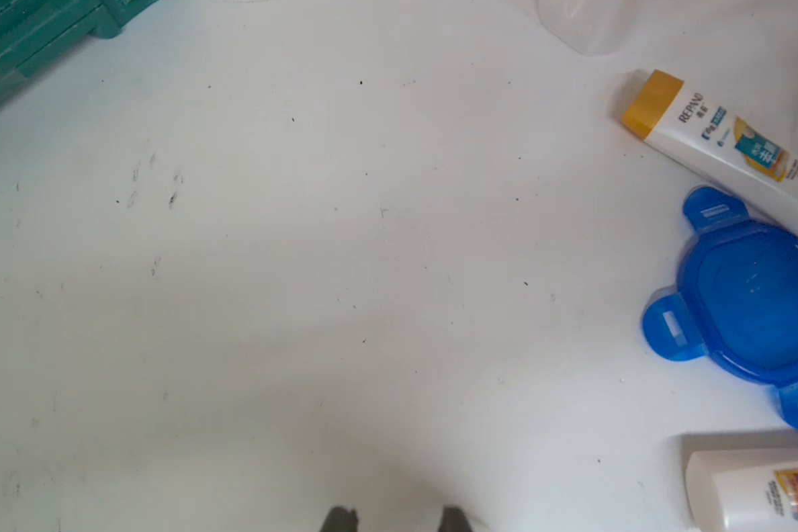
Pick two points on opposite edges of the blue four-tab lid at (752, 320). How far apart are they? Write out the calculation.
Actual size ≈ 8.5 cm
Opposite edges: (730, 371), (791, 233)
Size in the image = √((791 - 730)² + (371 - 233)²) = 151 px
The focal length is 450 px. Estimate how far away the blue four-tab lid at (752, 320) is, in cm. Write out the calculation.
Distance from the camera = focal length × actual size / size in the image = 450 × 8.5 / 151 = 25.3 cm
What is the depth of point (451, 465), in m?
0.228
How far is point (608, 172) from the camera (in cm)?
27.1
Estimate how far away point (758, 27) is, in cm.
29.8
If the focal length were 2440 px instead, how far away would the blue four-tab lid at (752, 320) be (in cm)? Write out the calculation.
Distance from the camera = focal length × actual size / size in the image = 2440 × 8.5 / 151 = 137.4 cm
